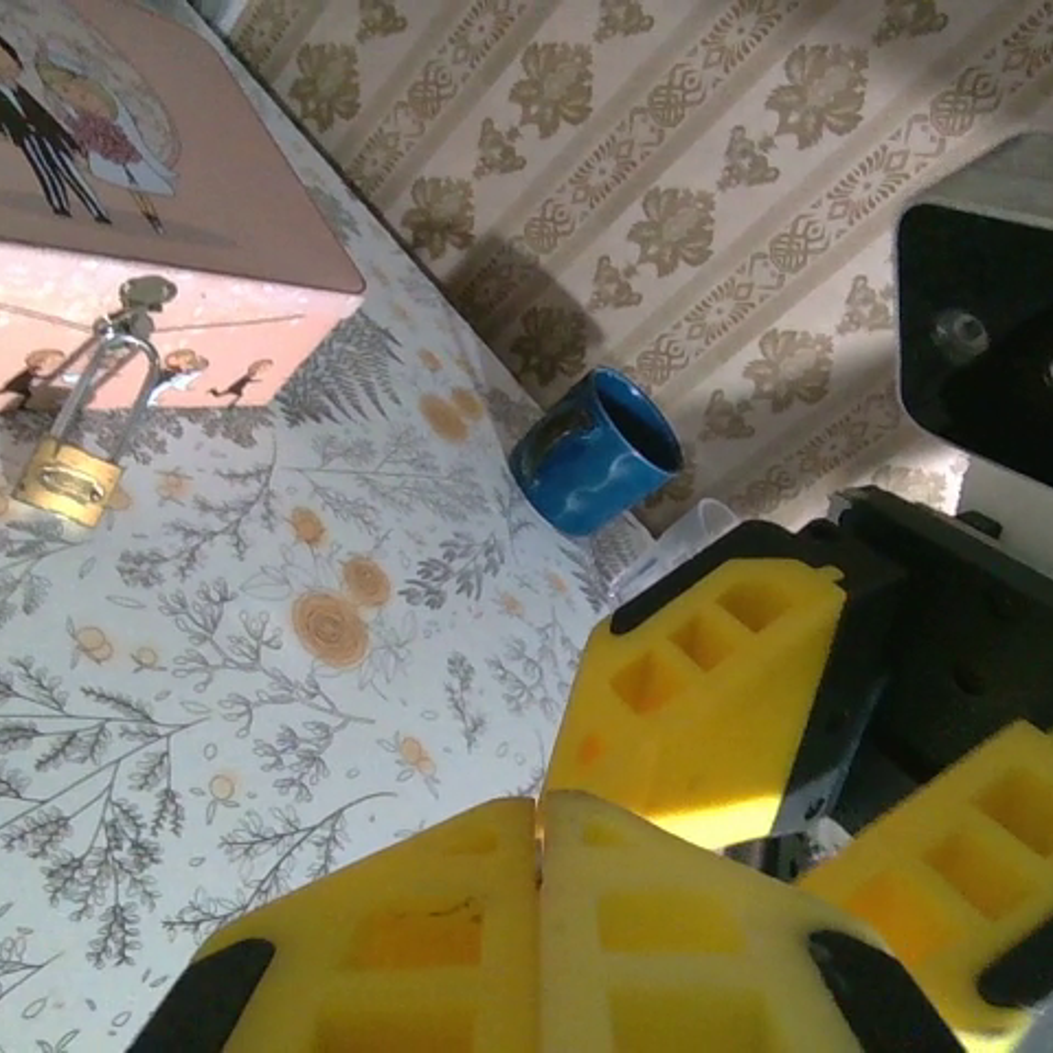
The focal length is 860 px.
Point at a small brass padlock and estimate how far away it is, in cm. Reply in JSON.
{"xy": [66, 481], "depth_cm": 30.7}
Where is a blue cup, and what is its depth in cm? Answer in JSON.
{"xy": [602, 448], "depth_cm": 53.7}
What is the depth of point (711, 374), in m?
0.688
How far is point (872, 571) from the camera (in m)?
0.149
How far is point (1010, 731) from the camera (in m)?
0.115
